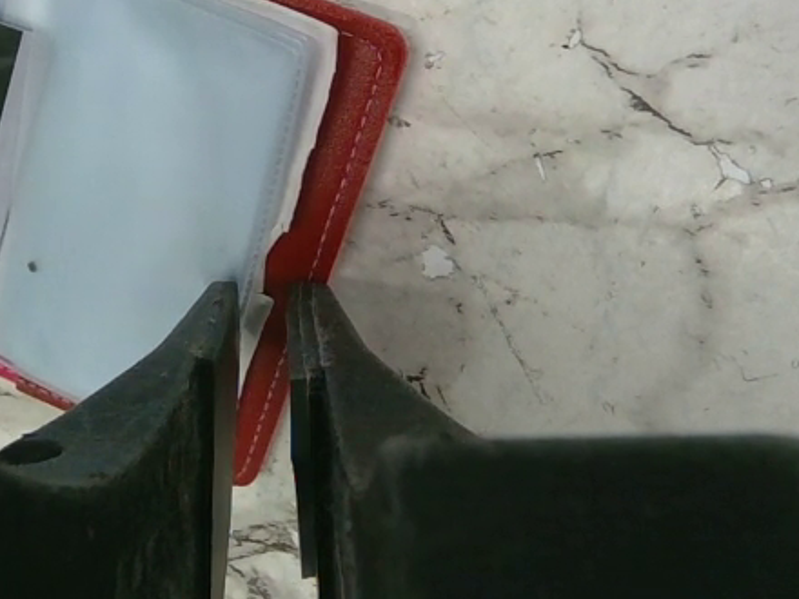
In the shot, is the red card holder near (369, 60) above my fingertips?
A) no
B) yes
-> B
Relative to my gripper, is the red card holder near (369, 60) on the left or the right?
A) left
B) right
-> B
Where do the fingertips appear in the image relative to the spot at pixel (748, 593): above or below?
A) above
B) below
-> A
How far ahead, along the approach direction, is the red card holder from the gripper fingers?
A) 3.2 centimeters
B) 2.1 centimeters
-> B
